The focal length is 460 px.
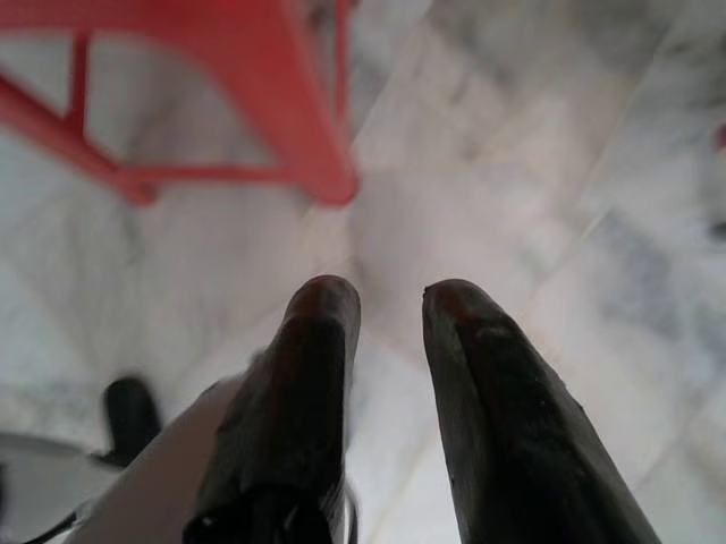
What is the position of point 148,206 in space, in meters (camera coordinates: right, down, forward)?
(-0.305, -0.090, 0.655)

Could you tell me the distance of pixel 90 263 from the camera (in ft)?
2.16

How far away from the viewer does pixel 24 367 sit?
662mm

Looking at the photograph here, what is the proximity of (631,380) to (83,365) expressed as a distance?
772mm

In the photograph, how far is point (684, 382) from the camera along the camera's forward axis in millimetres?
620

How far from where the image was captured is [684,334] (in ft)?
2.03

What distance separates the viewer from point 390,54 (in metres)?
0.64

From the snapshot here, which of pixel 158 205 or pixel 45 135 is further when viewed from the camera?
pixel 158 205

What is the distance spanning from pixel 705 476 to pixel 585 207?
0.40 m

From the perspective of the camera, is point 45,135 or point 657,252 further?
point 657,252

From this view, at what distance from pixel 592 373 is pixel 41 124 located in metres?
0.70

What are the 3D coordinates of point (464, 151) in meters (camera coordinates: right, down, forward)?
(0.144, -0.164, 0.633)

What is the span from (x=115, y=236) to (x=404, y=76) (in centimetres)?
47.1

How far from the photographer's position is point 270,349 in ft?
0.24

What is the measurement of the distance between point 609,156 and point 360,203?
0.35m

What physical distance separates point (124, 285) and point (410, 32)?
542 mm

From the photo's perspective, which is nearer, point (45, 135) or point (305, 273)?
point (45, 135)

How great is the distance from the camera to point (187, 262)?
2.134 feet

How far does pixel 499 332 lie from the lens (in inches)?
2.79

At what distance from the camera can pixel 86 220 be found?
0.66 m

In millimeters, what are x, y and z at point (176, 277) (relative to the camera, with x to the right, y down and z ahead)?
(-263, 11, 651)
